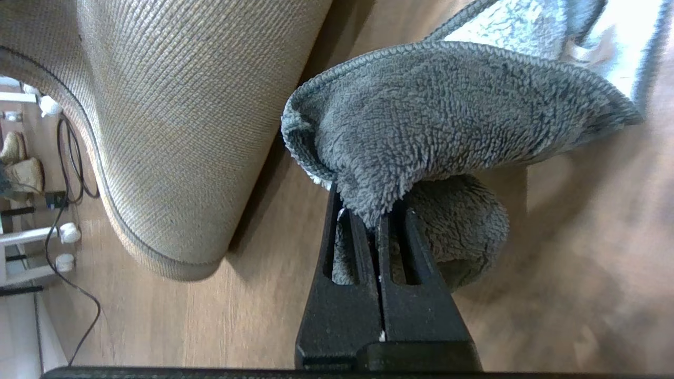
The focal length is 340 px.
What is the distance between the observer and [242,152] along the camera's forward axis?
0.894ft

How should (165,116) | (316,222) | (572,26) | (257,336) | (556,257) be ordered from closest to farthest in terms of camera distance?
(572,26) < (556,257) < (165,116) < (316,222) < (257,336)

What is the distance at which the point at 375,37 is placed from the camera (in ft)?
0.782

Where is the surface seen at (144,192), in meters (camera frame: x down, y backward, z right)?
(0.002, -0.282, -0.159)

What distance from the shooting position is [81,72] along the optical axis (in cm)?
28.7

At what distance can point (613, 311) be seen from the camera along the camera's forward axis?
0.169 m

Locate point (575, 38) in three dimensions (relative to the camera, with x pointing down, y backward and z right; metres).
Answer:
(-0.067, -0.147, 0.106)

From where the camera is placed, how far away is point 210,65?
0.208 m

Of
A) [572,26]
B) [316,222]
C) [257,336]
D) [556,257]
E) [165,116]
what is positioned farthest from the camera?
[257,336]

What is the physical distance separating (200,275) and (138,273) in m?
0.417

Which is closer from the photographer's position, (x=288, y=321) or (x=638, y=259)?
(x=638, y=259)

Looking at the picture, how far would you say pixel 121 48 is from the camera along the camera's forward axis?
0.212 meters

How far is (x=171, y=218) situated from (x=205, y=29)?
0.563 feet

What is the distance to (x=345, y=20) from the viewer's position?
25.2cm

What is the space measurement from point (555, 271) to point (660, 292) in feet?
0.137

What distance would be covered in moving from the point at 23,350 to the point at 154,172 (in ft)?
7.394

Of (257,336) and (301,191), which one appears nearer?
(301,191)

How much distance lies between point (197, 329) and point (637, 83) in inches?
22.59

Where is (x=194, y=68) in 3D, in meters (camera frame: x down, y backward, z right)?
(-0.075, -0.209, -0.086)

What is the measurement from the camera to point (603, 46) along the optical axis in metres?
0.144

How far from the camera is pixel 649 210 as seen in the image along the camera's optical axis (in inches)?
6.12

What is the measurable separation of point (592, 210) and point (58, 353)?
2026 mm
